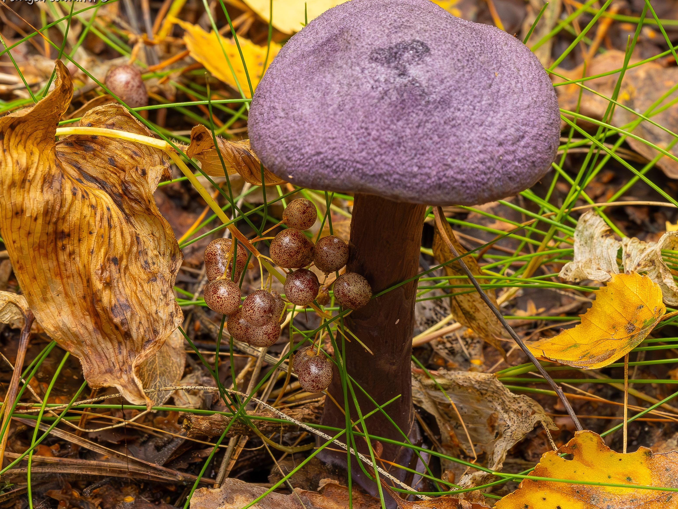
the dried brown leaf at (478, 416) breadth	2 centimeters
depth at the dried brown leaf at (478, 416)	17 centimeters
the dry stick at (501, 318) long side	5 centimeters
